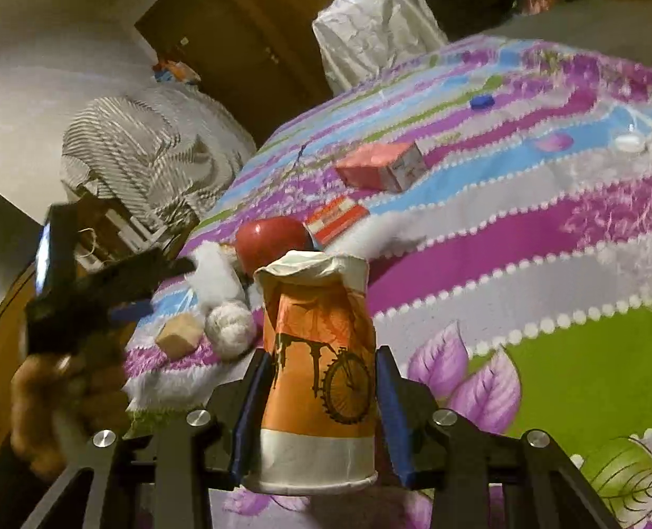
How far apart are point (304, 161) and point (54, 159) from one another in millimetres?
1596

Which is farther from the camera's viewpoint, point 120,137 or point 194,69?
point 194,69

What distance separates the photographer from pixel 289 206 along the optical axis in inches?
18.58

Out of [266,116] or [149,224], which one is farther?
[266,116]

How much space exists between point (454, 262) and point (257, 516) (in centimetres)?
19.5

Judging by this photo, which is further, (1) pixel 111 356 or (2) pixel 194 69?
(2) pixel 194 69

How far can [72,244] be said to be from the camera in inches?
7.41

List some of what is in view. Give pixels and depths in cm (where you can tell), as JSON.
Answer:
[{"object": "blue cap", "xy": [482, 100], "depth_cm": 39.7}, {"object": "white lid", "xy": [631, 141]}]

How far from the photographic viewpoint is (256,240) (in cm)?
29.7

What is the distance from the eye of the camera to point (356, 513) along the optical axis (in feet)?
0.368

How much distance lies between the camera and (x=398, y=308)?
199mm

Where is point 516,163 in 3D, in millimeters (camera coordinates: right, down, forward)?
(173, -93, 248)

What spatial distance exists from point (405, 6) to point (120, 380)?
1.725 m

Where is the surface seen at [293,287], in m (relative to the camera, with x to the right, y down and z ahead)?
(-0.012, 0.008, 0.114)

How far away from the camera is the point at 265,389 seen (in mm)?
95

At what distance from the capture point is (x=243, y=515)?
0.133 m

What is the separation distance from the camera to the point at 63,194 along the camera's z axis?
4.081 ft

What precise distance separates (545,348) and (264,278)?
0.422ft
